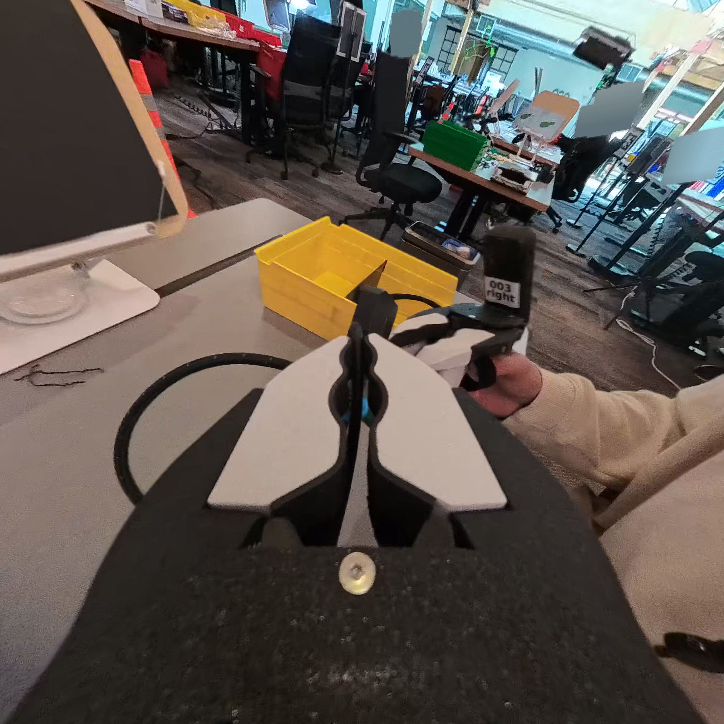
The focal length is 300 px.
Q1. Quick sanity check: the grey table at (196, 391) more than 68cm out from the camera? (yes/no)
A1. No.

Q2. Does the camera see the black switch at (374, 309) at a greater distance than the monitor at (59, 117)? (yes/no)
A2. No.

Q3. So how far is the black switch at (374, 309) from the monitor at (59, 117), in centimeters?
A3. 39.1

